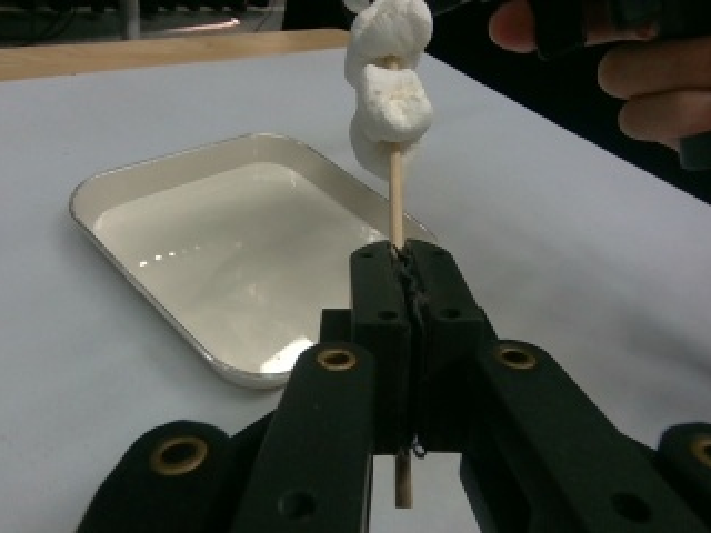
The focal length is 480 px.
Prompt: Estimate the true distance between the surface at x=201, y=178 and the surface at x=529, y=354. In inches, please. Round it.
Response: ~10 inches

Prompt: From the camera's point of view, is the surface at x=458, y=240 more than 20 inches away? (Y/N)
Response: N

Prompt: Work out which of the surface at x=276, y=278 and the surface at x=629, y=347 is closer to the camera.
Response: the surface at x=276, y=278

